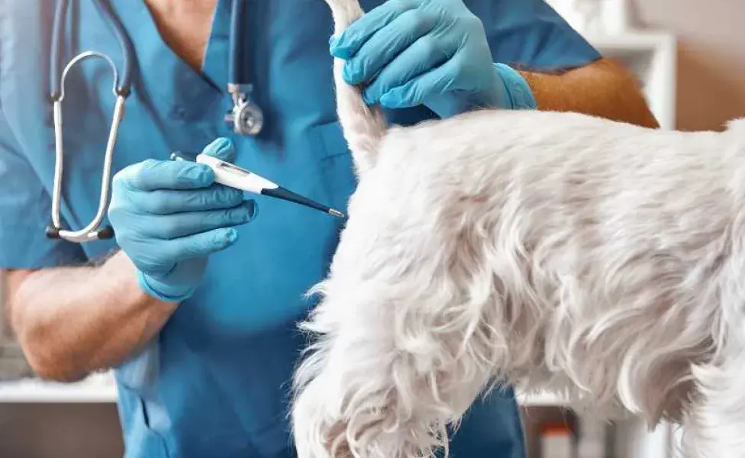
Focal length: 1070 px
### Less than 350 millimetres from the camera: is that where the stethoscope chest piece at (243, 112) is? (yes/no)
No

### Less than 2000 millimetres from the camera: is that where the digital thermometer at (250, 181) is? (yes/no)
Yes

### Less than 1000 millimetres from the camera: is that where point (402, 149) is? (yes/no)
Yes

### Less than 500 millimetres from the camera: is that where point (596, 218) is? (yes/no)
No

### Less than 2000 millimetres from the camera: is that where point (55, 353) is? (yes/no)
Yes

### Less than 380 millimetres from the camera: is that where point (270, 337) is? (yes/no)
No

